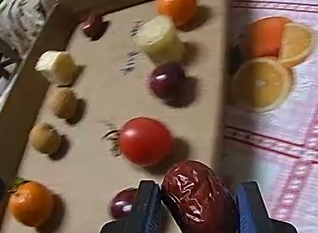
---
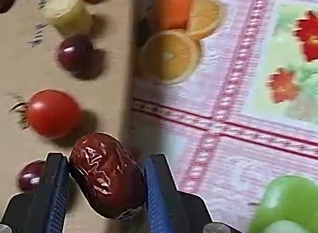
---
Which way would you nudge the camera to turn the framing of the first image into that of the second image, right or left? right
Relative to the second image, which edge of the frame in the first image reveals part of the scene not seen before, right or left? left
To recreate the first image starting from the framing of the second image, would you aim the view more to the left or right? left
